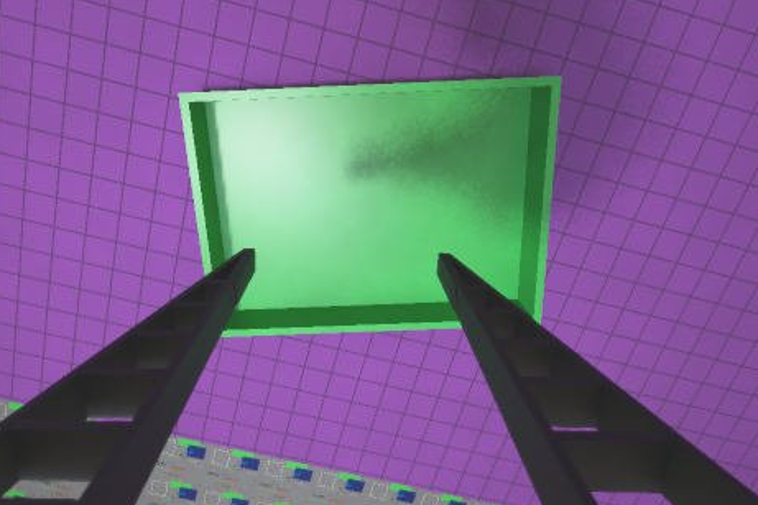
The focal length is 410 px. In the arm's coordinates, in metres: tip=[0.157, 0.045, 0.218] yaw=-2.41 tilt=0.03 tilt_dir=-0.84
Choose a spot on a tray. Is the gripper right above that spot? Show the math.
Tray: at (374, 198)
Spot straight below the gripper: (348, 188)
Offset right in the picture: about 0.018 m
Offset up in the picture: about -0.005 m
Picture right, in the arm's axes = (cos(yaw), sin(yaw)) = (cos(-2.41), sin(-2.41)) = (-0.744, -0.668)
Picture up, in the arm's axes = (-sin(yaw), cos(yaw)) = (0.668, -0.744)
Move = offset right * picture right + offset up * picture up = 0.018 * (-0.744, -0.668) + (-0.005) * (0.668, -0.744) = (-0.017, -0.008) m
Goal = tip + move = (0.157, 0.045) + (-0.017, -0.008) = (0.140, 0.037) m
Length of the move = sqrt((-0.017)^2 + (-0.008)^2) = 0.019 m
Lined up (within 0.02 m)? 0.019 < 0.02, so yes
